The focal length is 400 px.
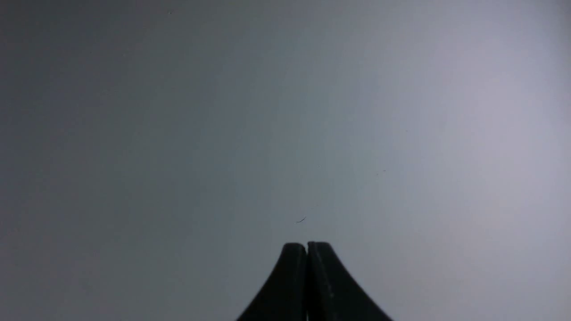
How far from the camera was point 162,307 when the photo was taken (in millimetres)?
331

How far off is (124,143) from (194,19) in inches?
5.27

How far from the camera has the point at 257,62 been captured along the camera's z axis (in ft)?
1.260

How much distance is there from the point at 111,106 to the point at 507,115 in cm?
38.2

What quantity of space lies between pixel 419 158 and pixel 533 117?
13.5 centimetres

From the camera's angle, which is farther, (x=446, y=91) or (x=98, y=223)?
(x=446, y=91)

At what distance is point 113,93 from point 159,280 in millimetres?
167

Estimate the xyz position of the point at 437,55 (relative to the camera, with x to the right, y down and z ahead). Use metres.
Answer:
(0.146, -0.115, 0.415)

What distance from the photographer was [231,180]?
0.359 meters

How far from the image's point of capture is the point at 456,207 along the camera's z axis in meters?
0.387

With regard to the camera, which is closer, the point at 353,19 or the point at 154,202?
the point at 154,202

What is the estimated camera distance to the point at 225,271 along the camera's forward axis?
0.344 m

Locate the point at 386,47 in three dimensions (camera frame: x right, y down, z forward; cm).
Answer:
(9.4, -12.2, 40.9)

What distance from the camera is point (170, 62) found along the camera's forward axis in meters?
0.372

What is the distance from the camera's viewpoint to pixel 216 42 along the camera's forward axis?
1.254ft

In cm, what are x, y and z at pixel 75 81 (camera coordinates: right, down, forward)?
(-19.2, -7.6, 35.7)

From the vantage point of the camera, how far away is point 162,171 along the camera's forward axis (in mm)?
352

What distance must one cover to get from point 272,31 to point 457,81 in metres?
0.193

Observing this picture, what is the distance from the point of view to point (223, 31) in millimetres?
386

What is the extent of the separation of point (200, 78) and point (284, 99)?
0.260 ft

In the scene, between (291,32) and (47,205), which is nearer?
(47,205)
